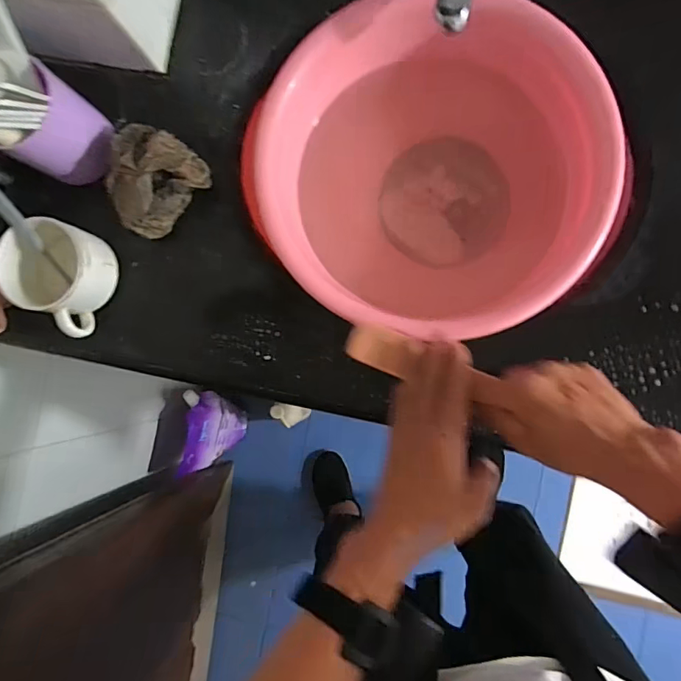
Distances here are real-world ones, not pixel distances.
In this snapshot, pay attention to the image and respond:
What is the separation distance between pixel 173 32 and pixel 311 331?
1.145 ft

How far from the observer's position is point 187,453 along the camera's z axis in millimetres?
1052

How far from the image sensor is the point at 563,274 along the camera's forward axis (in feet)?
1.49

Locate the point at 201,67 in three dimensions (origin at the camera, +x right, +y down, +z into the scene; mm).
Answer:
(-144, -282, 512)

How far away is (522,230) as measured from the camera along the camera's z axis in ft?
1.80

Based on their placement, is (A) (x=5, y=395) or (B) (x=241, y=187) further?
(A) (x=5, y=395)

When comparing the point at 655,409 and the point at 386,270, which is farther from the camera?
the point at 386,270

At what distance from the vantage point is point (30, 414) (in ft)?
2.41

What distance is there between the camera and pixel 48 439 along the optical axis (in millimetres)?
776

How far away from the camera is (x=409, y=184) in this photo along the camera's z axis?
58.1cm

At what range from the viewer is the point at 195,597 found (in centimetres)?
110.5

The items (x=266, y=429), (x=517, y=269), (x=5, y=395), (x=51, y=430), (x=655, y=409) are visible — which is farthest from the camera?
(x=266, y=429)

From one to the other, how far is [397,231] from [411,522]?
0.35 metres

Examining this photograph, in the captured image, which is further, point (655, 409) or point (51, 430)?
point (51, 430)

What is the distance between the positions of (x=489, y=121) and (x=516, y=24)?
9.2cm

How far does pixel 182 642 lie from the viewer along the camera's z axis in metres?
1.04

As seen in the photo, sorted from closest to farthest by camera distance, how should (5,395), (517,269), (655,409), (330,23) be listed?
(655,409), (330,23), (517,269), (5,395)

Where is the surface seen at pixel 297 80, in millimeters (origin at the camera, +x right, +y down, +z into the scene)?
(-43, -262, 496)

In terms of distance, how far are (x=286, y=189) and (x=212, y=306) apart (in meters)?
0.15

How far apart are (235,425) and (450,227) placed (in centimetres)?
82.0

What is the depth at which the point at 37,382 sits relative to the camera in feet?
2.41

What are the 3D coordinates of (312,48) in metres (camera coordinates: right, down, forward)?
(-0.028, -0.292, 0.493)

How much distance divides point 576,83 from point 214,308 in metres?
0.42
